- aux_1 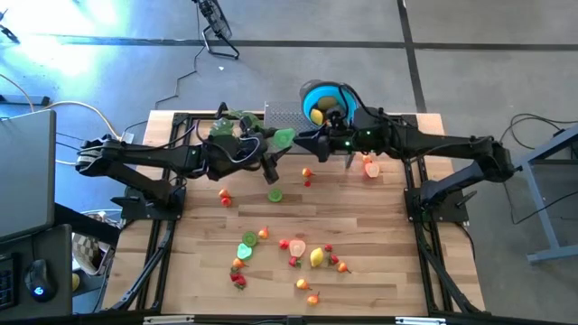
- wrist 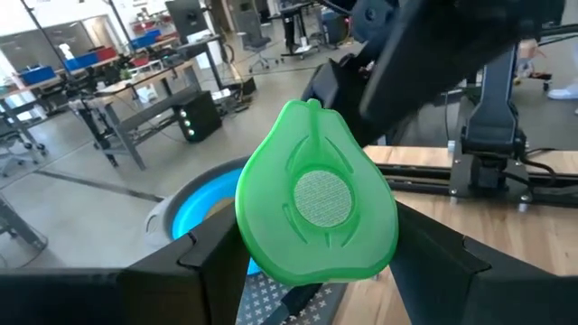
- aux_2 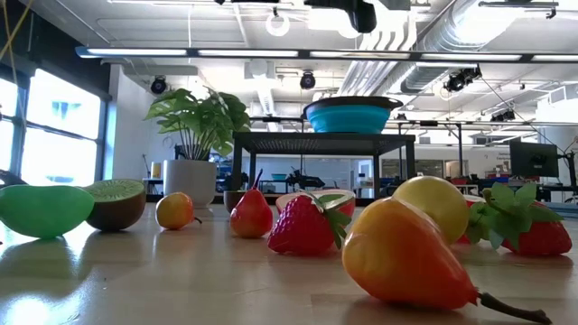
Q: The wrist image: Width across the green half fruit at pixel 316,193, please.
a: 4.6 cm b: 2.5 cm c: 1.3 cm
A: a
